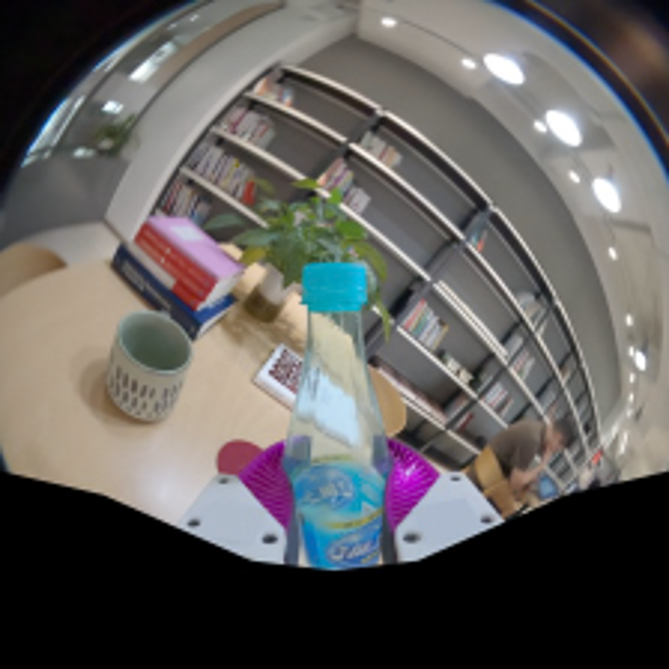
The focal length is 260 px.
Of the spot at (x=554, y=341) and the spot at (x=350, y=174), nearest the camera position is the spot at (x=350, y=174).
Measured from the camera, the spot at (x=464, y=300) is 207 centimeters away.
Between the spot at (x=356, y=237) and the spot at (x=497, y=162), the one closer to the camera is the spot at (x=356, y=237).
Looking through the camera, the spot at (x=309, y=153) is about 174 centimeters away.
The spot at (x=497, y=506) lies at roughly 113 centimeters from the camera.
